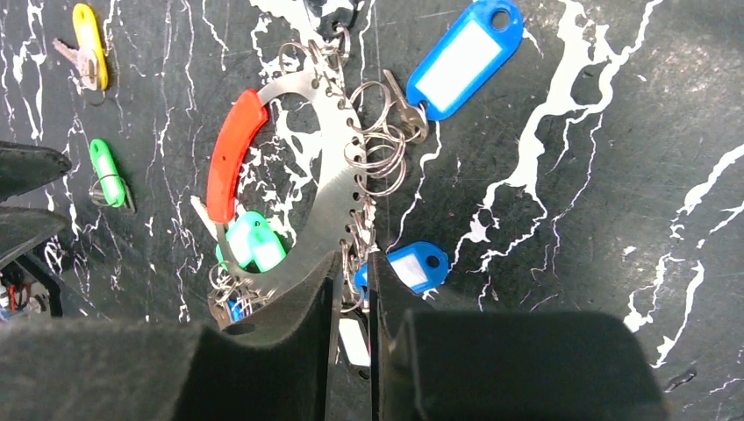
Query: State whether the blue tag seen at (476, 47) appears left or right of the gripper.
A. left B. right
Result: B. right
Query: Approach-axis distance from fingertips to the yellow key, please.
A. 32.8 cm B. 7.4 cm C. 69.2 cm D. 15.5 cm
Result: D. 15.5 cm
Query: Does reaching the yellow key mean moving the hand left or right?
A. right B. left
Result: B. left
Query: Please estimate how far the blue tag seen at (476, 47) lies ahead of the gripper tips along its pointing axis.
A. 4.7 cm B. 3.2 cm
Result: A. 4.7 cm
